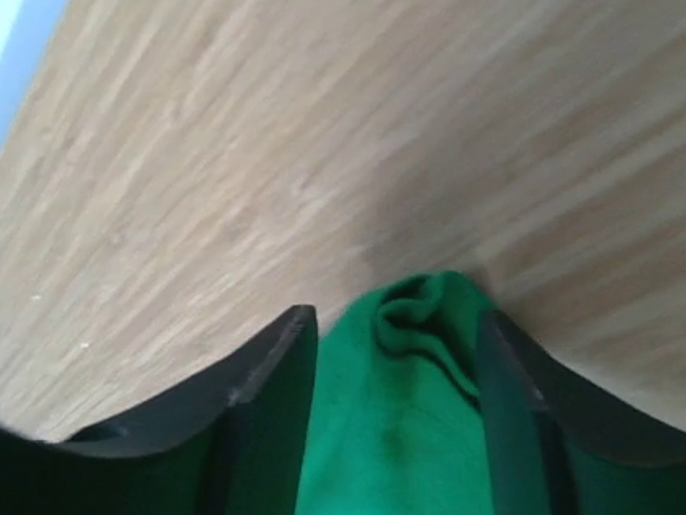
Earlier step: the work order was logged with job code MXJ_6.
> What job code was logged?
MXJ_6
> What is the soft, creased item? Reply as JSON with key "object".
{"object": "cloth"}
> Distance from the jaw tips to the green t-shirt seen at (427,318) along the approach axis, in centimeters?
0.6
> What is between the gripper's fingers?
Folded green fabric
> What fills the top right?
Wood-grain surface
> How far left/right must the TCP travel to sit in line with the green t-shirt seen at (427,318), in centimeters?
0.8 to the right
